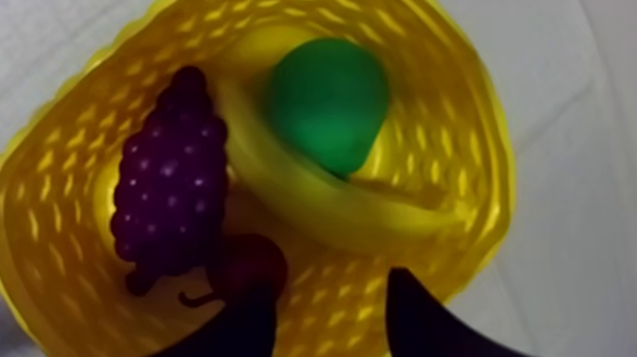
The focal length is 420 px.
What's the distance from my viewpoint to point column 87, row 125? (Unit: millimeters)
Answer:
Around 165 millimeters
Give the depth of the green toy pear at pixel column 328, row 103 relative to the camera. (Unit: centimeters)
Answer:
Around 19.7 centimeters
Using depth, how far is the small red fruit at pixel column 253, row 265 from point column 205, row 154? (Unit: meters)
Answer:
Around 0.064 meters
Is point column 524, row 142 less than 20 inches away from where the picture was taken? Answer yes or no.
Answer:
Yes
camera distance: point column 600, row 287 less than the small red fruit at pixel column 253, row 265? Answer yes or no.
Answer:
No
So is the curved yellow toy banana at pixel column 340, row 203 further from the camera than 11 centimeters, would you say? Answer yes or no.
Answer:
Yes
